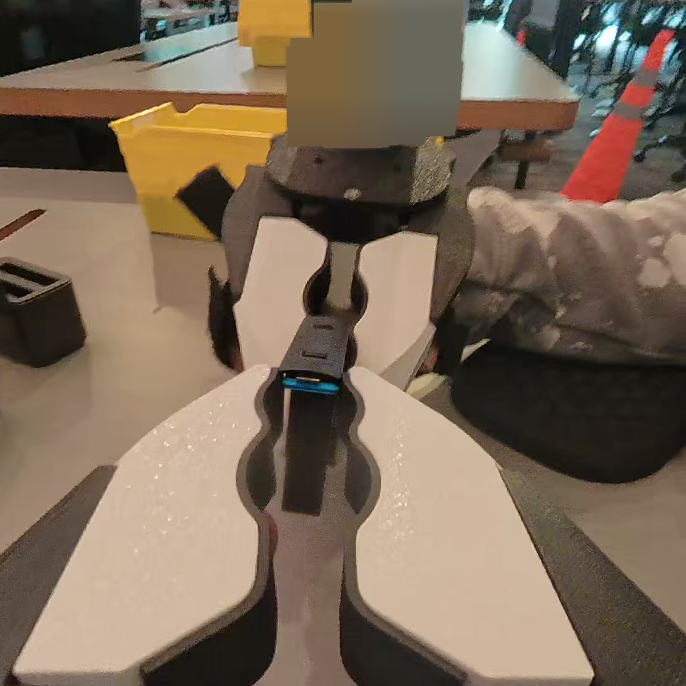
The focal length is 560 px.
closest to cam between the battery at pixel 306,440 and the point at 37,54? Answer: The battery at pixel 306,440.
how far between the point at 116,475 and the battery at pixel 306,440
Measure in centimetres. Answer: 5.8 centimetres.
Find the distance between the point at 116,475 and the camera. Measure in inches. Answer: 3.4 inches.
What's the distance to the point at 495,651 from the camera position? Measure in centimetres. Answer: 6.2 centimetres.
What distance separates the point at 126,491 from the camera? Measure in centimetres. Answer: 8.4 centimetres.
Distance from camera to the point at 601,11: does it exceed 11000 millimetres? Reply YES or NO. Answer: NO.
